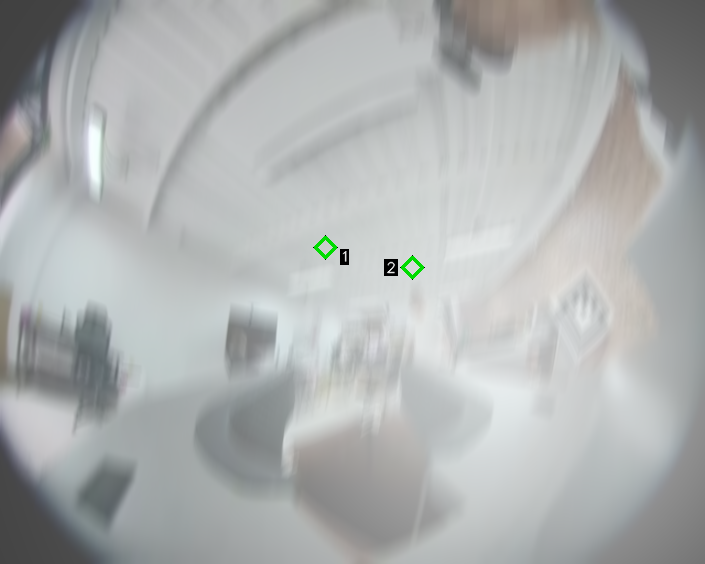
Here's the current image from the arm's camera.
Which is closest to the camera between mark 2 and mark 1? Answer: mark 1
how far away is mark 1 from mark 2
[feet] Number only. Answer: 7.5
